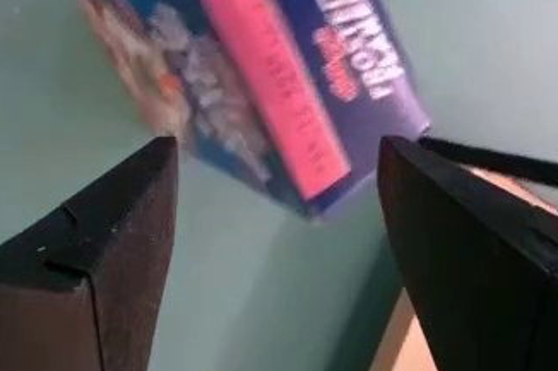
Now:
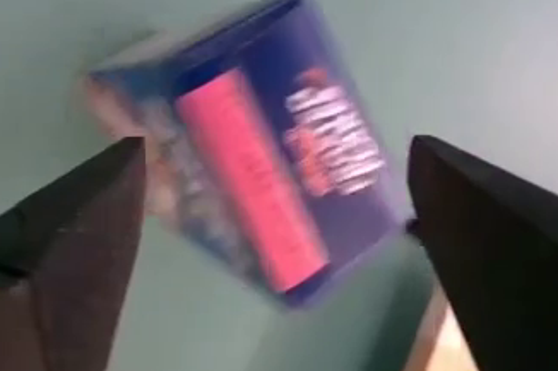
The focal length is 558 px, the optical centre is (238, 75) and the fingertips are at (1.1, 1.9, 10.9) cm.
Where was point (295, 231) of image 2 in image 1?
[318, 138]
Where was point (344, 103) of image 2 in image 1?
[368, 6]
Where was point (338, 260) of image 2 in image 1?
[360, 170]
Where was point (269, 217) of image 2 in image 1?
[291, 125]
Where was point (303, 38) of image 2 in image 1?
out of view
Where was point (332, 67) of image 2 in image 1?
out of view
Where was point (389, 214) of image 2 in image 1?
[413, 123]
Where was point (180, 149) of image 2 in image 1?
[192, 60]
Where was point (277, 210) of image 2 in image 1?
[300, 117]
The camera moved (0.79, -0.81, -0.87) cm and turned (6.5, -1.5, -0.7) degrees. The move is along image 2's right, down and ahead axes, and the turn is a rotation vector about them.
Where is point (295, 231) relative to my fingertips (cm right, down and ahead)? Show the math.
In image 1: (318, 138)
Lens distortion: small
With the camera's turn undone = (318, 138) rotated by (-6.5, 1.5, 0.7) degrees = (334, 205)
Parallax in x = 334 - 295 = 39 px
Pixels from centre = 334 - 238 = 96 px
Depth = (focal length · move right - pixels from centre · move ahead) / parallax = (558 · 0.79 - 96 · (-0.87)) / 39 = (440.82 - (-83.52)) / 39 = 524.34 / 39 = 13.4 cm
Right of the camera = (x - centre x) · depth / focal length = (295 - 238) · 13.4 / 558 = 1.4 cm
Down from the camera = (y - centre y) · depth / focal length = (231 - 75) · 13.4 / 558 = 3.7 cm
Offset = (right, down, depth) - fingertips = (1.4, 3.7, 13.4) - (1.1, 1.9, 10.9) = (0.3, 1.8, 2.5) cm
Between the fingers? no
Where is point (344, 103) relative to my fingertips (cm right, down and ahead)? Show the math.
In image 1: (368, 6)
Lens distortion: small
With the camera's turn undone = (368, 6) rotated by (-6.5, 1.5, 0.7) degrees = (383, 71)
Parallax in x = 383 - 344 = 39 px
Pixels from centre = 383 - 238 = 145 px
Depth = (focal length · move right - pixels from centre · move ahead) / parallax = (558 · 0.79 - 145 · (-0.87)) / 39 = (440.82 - (-126.15)) / 39 = 566.97 / 39 = 14.5 cm
Right of the camera = (x - centre x) · depth / focal length = (344 - 238) · 14.5 / 558 = 2.8 cm
Down from the camera = (y - centre y) · depth / focal length = (103 - 75) · 14.5 / 558 = 0.7 cm
Offset = (right, down, depth) - fingertips = (2.8, 0.7, 14.5) - (1.1, 1.9, 10.9) = (1.7, -1.2, 3.6) cm
Between the fingers? no
